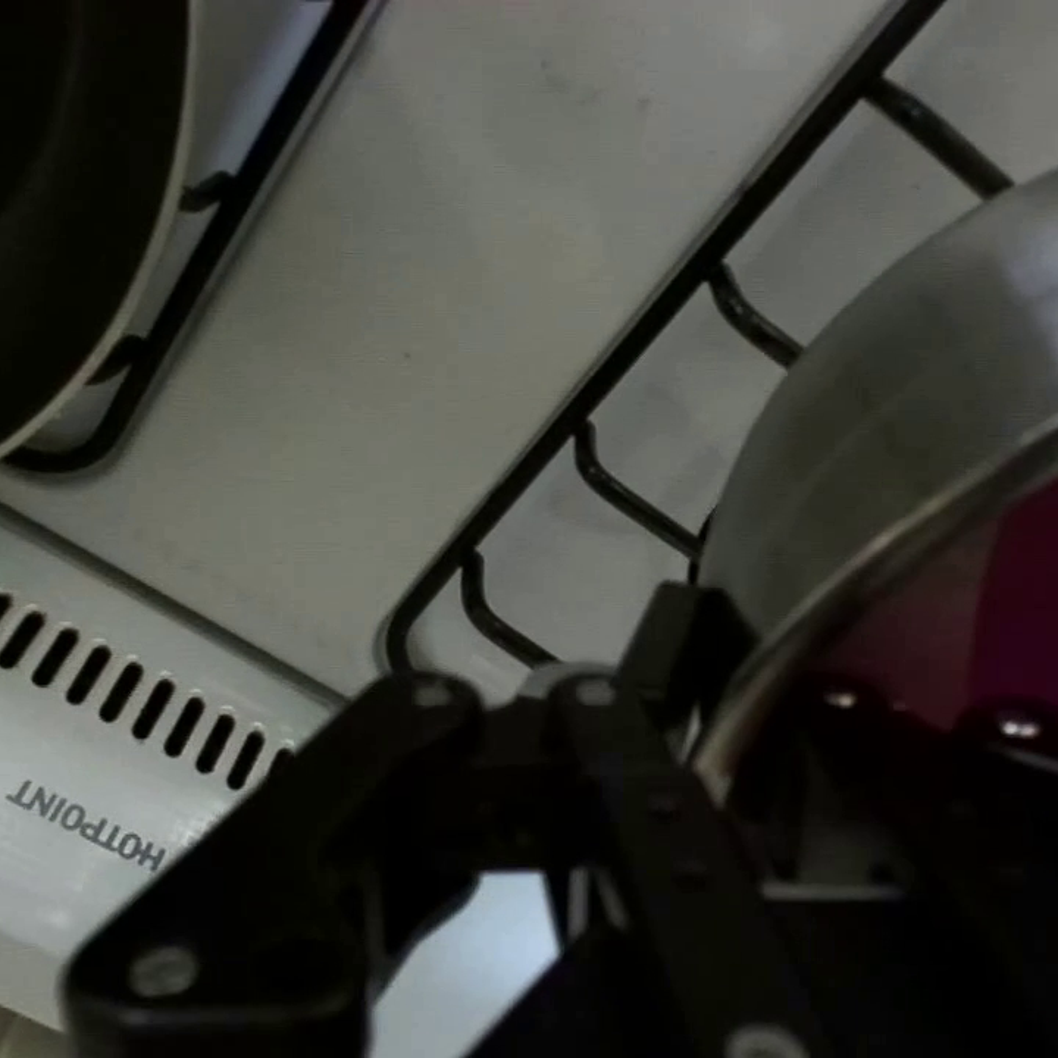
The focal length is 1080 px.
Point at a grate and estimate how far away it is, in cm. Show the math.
Position in the image: (28, 637)
Opposite edges: (72, 708), (106, 643)
Size in the image = sqrt((106 - 72)^2 + (708 - 643)^2) = 73 px
True size ≈ 2.2 cm
Distance from the camera = focal length * true size / size in the image = 1080 * 2.2 / 73 = 32.5 cm
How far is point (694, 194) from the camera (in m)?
0.28
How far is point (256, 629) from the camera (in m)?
0.36
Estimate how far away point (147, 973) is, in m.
0.08
